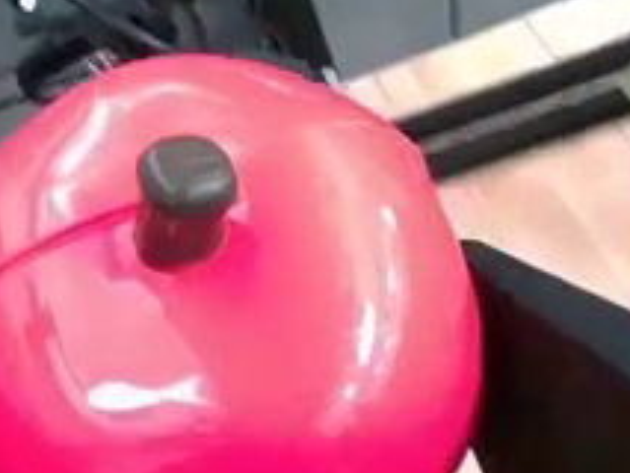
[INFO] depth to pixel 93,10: 478 mm
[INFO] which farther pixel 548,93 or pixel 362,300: Pixel 548,93
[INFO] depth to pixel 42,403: 82 mm
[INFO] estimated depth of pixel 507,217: 716 mm
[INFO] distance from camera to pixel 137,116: 91 mm
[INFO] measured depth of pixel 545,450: 93 mm
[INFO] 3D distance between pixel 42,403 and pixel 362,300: 29 mm
